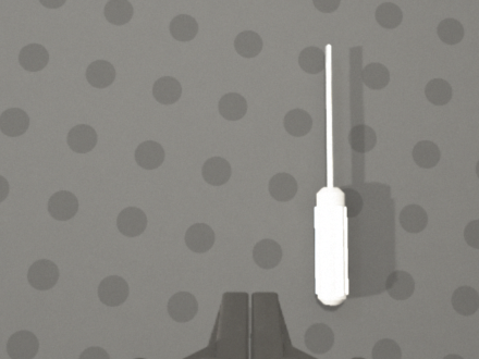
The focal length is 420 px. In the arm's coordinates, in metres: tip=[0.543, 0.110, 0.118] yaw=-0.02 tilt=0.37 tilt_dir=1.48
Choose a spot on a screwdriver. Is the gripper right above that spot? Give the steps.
Screwdriver: at (330, 221)
Where the gripper would land: (244, 276)
Offset right in the picture ≈ 0.041 m
Offset up in the picture ≈ 0.028 m
Picture right, in the arm's axes = (cos(yaw), sin(yaw)) = (cos(-0.02), sin(-0.02)) = (1.000, -0.020)
Picture up, in the arm's axes = (-sin(yaw), cos(yaw)) = (0.020, 1.000)
Move = offset right × picture right + offset up × picture up = 0.041 × (1.000, -0.020) + 0.028 × (0.020, 1.000) = (0.042, 0.027) m
Goal = tip + move = (0.543, 0.110) + (0.042, 0.027) = (0.585, 0.137) m
Distance to move = √(0.042² + 0.027²) = 0.050 m
Lined up (within 0.02 m)? 0.050 ≥ 0.02, so no
